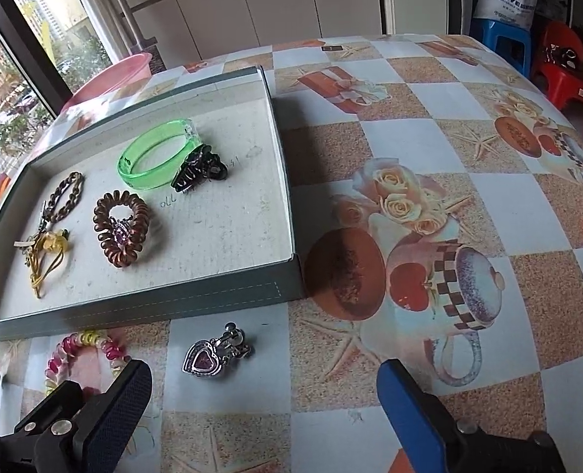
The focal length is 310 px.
How far from the camera would you say pixel (290, 127) is? I need it in cm. Return JSON. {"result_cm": 23.3}
Pixel (271, 53) vs pixel (394, 72): how much deeper into the scene is the first? I need it in cm. Return JSON. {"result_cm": 7.3}
Distance from pixel (187, 370) to pixel (261, 76)? I need it in cm. Return JSON. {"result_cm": 23.6}
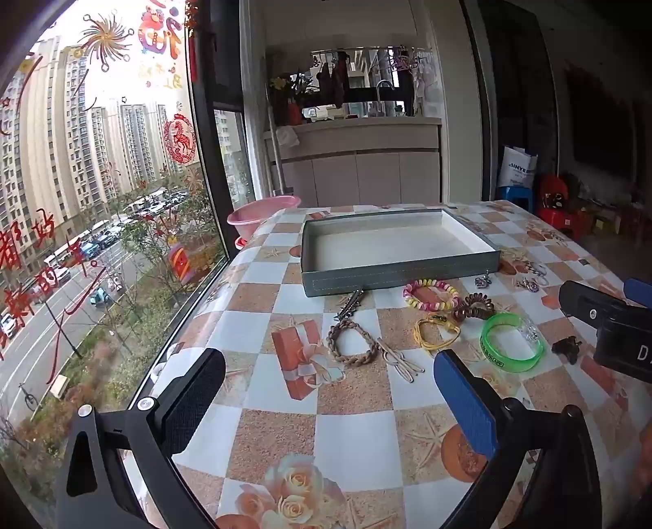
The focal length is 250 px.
How far from the camera would you say pixel (494, 172) is? I need it in cm. Return JSON. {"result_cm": 133.5}
Pixel (194, 345) vs pixel (330, 492): how much deeper into the scene is the first? I need it in cm. Return JSON. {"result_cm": 12.8}
Distance from pixel (330, 492) to pixel (194, 345)? I need it in cm. Return JSON. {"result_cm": 21.2}
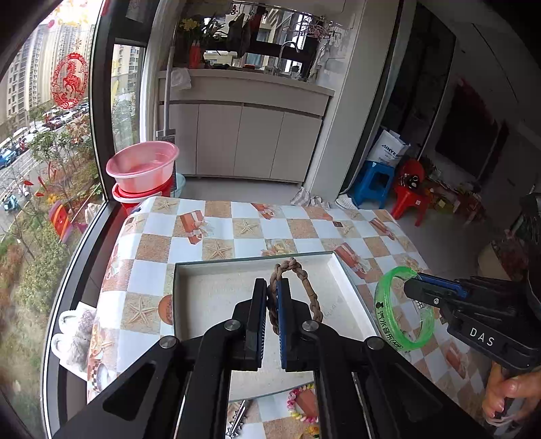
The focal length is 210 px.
How far from the camera would you say pixel (342, 129) is? I need it in cm. Return JSON. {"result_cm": 127.1}
Pixel (307, 171) vs pixel (334, 112): how much deeper into the scene is the first? I need it in cm. Return JSON. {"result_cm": 44.7}
Distance from pixel (235, 197) to pixel (342, 129)? I need it in cm. Return JSON. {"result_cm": 90.9}
